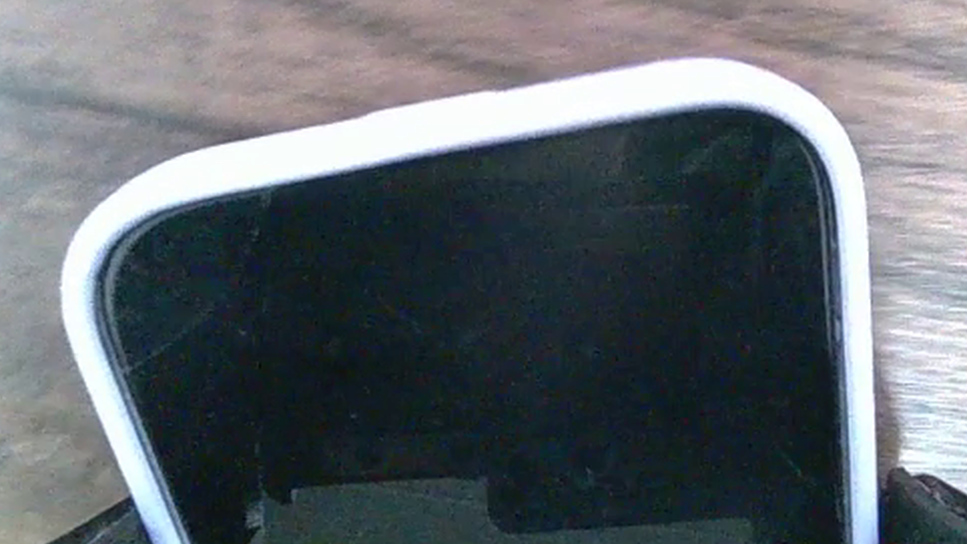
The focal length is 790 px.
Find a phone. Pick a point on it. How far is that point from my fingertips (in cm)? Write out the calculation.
Where the fingertips would meet: pixel (540, 526), depth ≈ 9.5 cm
Phone: pixel (480, 388), depth ≈ 8.7 cm
Ahead = object depth - fingertip depth = 8.7 - 9.5 = -0.8 cm
Right of the fingertips ≈ -0.7 cm
Down from the fingertips ≈ -1.8 cm
Distance = √(ahead² + right² + down²) = √((-0.8)² + (-0.7)² + (-1.8)²) = 2.1 cm
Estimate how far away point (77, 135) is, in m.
0.081
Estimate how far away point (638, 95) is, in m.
0.079
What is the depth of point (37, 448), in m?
0.092
